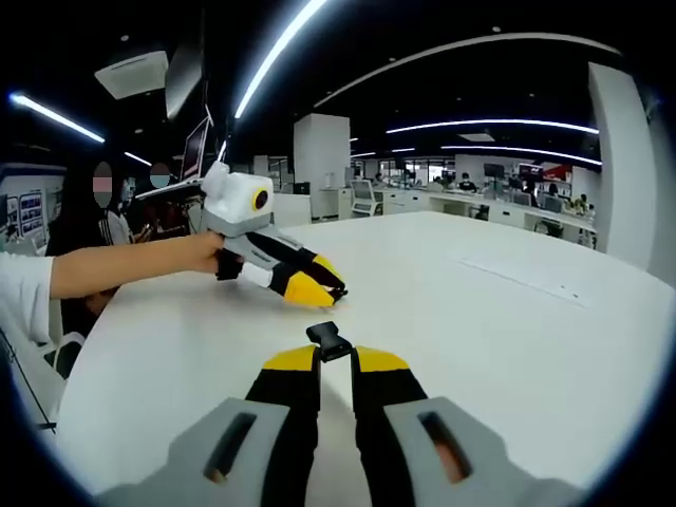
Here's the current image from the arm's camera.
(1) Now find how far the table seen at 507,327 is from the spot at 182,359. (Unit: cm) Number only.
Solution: 32.7
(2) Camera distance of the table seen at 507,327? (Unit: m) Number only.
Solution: 0.182
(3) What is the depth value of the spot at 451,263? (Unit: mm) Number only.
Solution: 383
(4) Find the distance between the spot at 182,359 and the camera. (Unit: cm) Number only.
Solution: 14.3
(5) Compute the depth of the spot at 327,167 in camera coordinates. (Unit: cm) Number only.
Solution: 468.0
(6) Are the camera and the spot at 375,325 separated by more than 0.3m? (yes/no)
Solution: no
